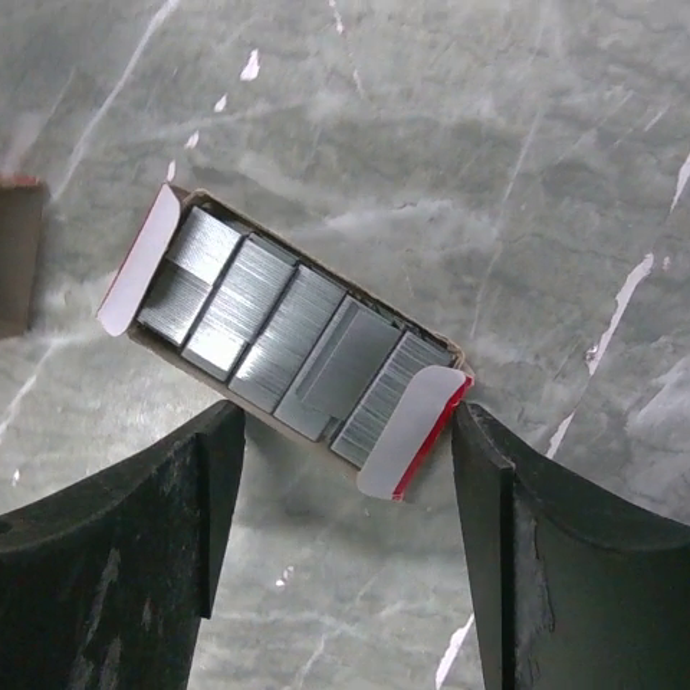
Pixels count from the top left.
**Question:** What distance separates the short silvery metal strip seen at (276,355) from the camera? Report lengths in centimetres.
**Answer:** Roughly 14.8 centimetres from the viewpoint.

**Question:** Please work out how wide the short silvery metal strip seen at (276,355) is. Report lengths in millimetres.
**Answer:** I'd put it at 11 millimetres.

